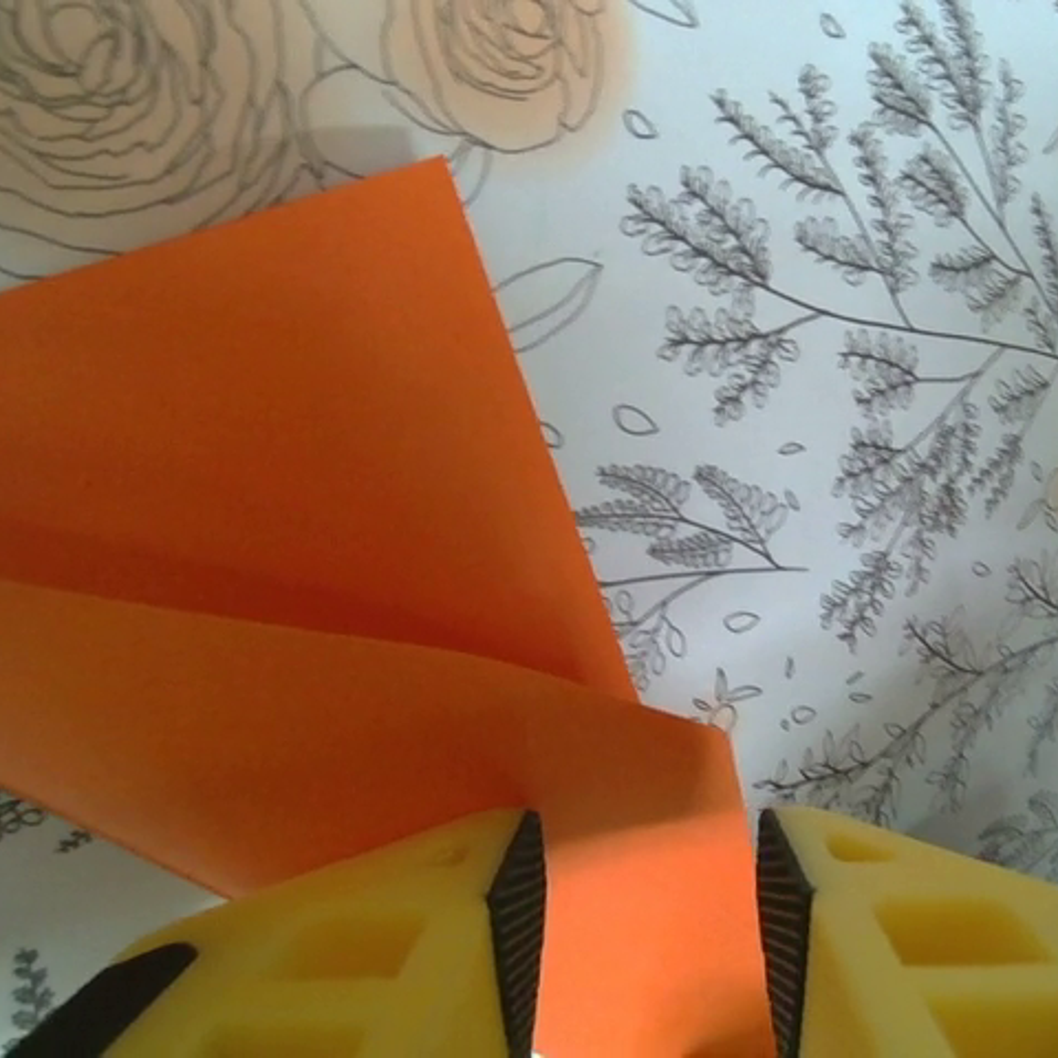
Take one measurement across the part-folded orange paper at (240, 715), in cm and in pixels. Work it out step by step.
True size: about 6.6 cm
Endpoints: (11, 786), (601, 604)
Size in pixels = sqrt((601 - 11)^2 + (786 - 604)^2) = 617 px
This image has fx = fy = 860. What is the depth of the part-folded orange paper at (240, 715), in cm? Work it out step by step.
Depth = focal length * true size / size in pixels = 860 * 6.6 / 617 = 9.2 cm
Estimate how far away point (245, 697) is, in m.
0.09
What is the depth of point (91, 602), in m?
0.08
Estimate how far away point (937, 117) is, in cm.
13.8
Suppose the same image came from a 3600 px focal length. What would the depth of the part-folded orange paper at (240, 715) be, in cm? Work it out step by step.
Depth = focal length * true size / size in pixels = 3600 * 6.6 / 617 = 38.5 cm
